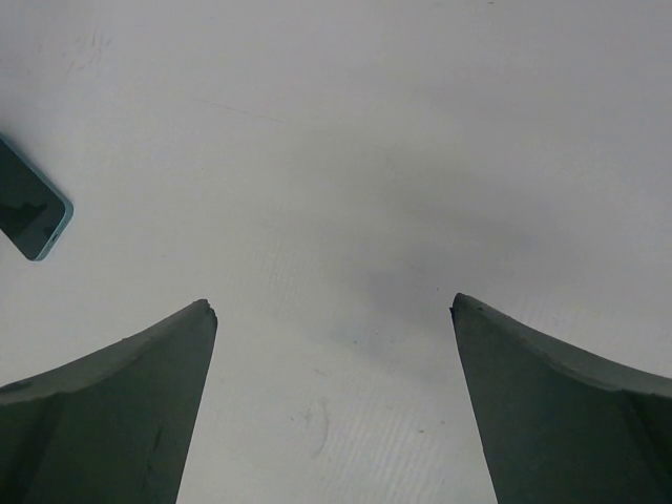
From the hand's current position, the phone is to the left.
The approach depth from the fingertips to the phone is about 20.3 centimetres.
